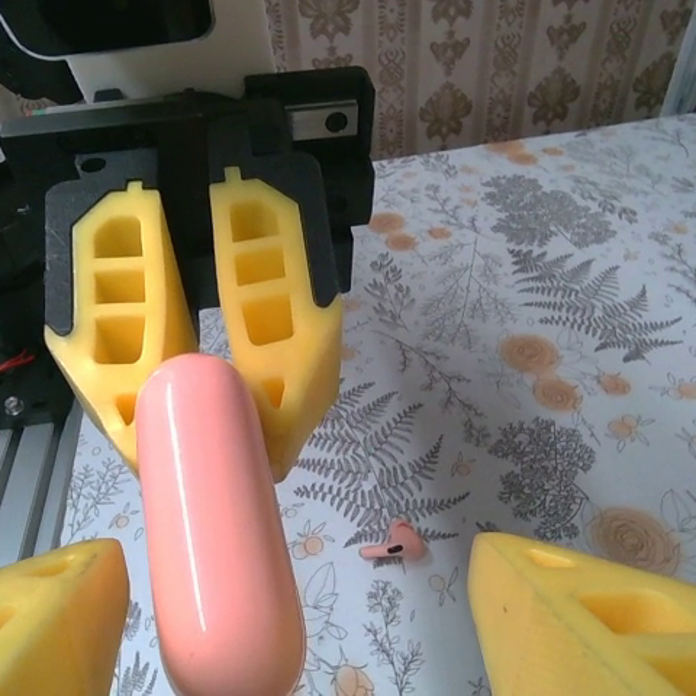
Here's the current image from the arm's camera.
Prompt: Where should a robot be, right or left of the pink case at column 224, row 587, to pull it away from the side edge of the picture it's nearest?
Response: right

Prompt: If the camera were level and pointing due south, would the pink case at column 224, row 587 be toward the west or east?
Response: east

